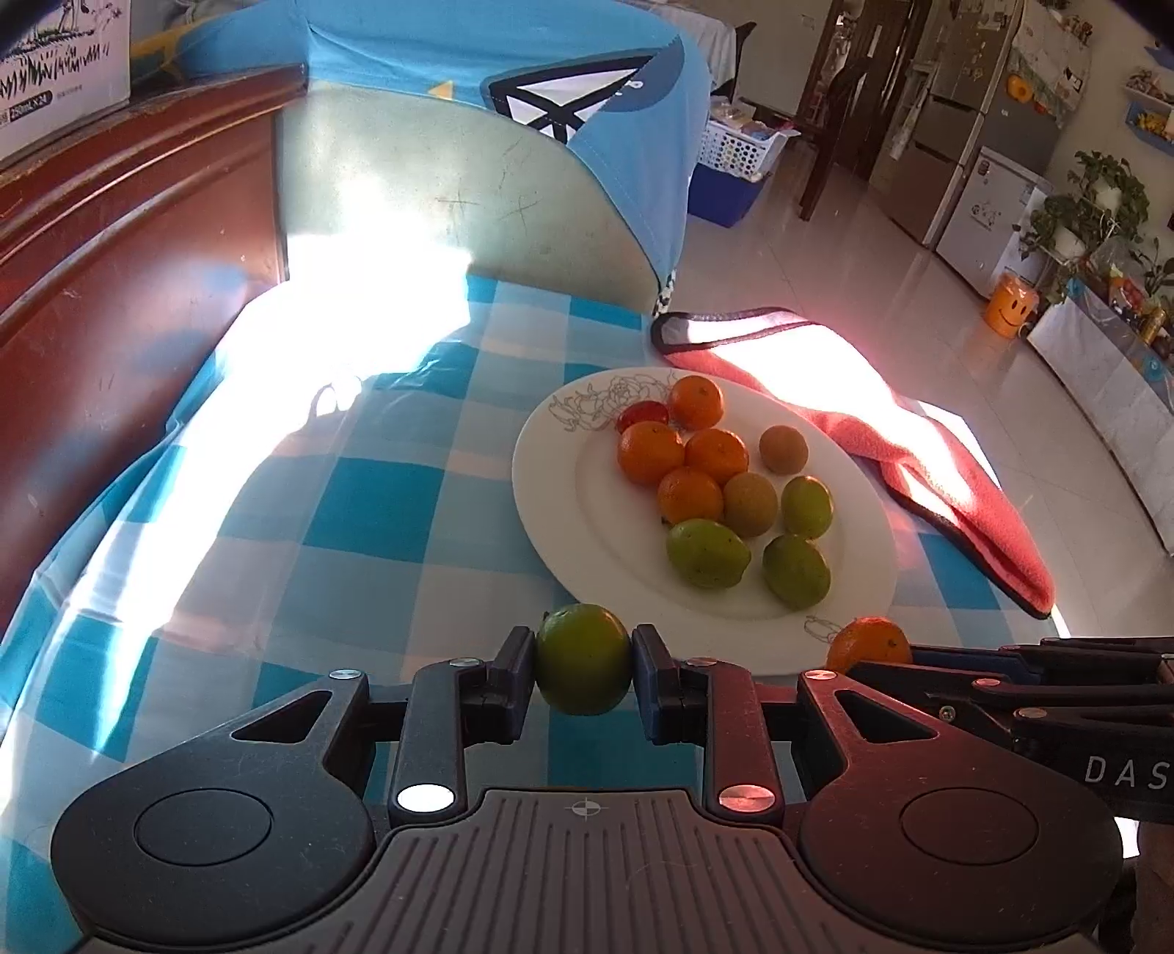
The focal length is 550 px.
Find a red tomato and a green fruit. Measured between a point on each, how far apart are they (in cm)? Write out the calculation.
Red tomato: at (646, 409), depth ≈ 28.7 cm
Green fruit: at (585, 650), depth ≈ 13.3 cm
Gap in the image plane ≈ 9.3 cm
Depth gap = 28.7 - 13.3 = 15.4 cm
Total distance = √(gap in the image plane² + depth gap²) = √(9.3² + 15.4²) = 18.0 cm
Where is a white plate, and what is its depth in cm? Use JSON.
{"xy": [596, 528], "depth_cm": 24.7}
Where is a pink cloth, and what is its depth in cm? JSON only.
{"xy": [792, 359], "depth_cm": 36.1}
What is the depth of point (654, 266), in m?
0.39
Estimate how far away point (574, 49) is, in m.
0.26
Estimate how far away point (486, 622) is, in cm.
21.2
